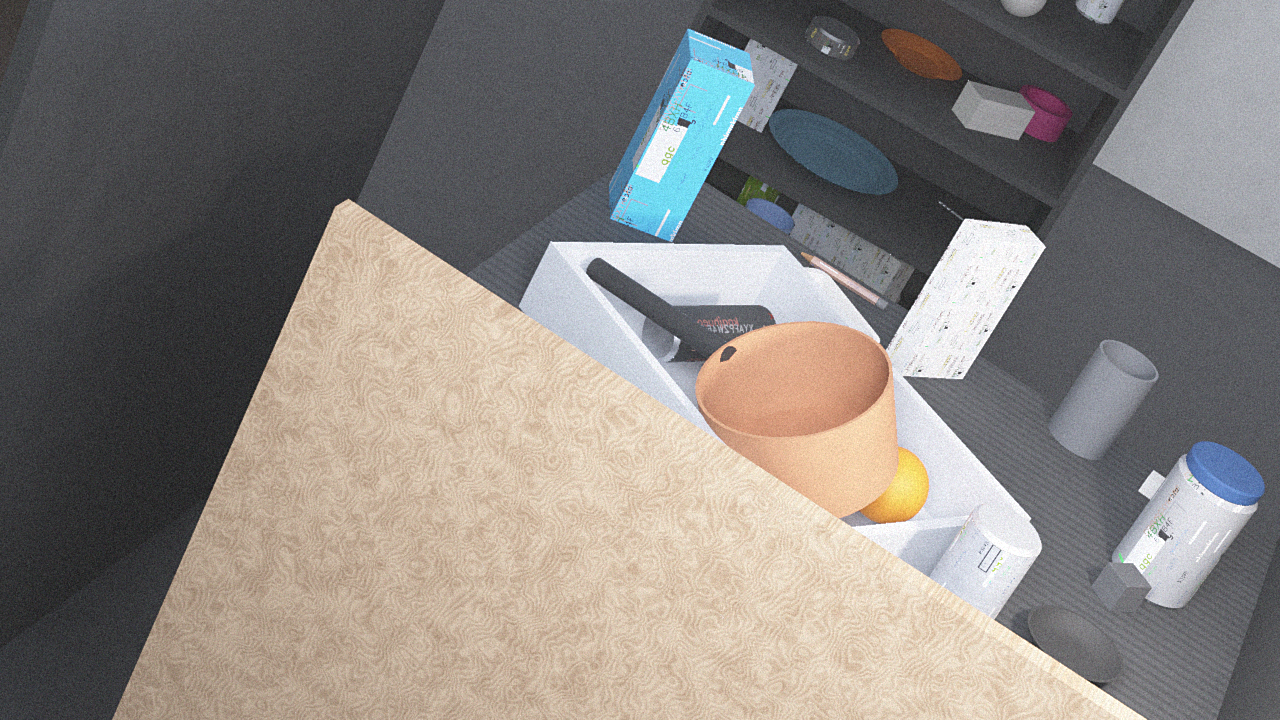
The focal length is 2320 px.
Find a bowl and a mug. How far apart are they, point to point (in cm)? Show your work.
Bowl: at (1075, 643), depth ≈ 208.7 cm
Mug: at (1103, 399), depth ≈ 235.7 cm
Gap in the image plane ≈ 22.9 cm
Depth gap = 235.7 - 208.7 = 27.0 cm
Straight-line distance = √(gap in the image plane² + depth gap²) = √(22.9² + 27.0²) = 35.4 cm
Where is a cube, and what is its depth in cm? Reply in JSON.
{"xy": [1151, 484], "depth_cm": 237.6}
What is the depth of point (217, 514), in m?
1.880
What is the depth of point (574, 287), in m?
2.088
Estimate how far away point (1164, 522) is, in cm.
217.5
